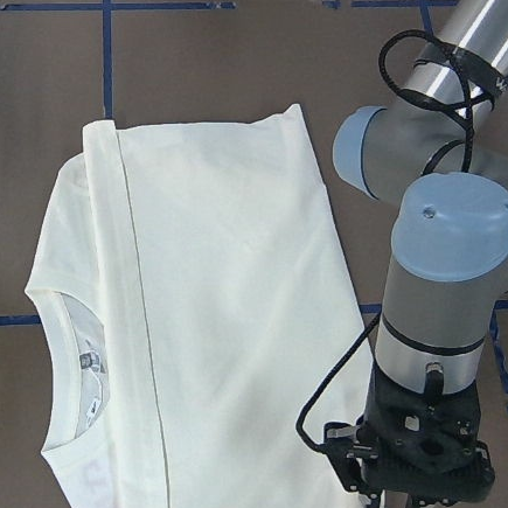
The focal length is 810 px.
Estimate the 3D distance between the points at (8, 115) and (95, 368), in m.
0.315
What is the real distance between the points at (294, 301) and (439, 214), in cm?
33.0
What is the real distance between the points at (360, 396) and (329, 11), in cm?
48.8
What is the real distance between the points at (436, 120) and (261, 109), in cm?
29.7
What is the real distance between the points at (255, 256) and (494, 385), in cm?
27.5
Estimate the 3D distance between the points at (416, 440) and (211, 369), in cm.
27.7
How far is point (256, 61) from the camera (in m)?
0.972
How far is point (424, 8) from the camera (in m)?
1.018
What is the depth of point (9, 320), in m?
0.826
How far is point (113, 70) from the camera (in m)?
0.961
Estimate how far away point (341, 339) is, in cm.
81.2
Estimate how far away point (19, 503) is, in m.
0.756
